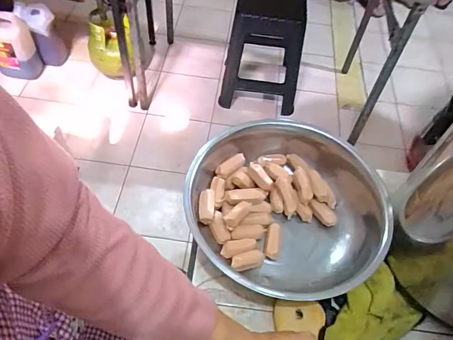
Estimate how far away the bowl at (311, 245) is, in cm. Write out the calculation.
Edge pixels: (183, 209), (391, 209)
Actual span ≈ 29.0 cm
Span in pixels = 391 − 183 = 208 px
Focal length ≈ 380 px
Depth = focal length × actual span / span in pixels = 380 × 29.0 / 208 = 53.0 cm
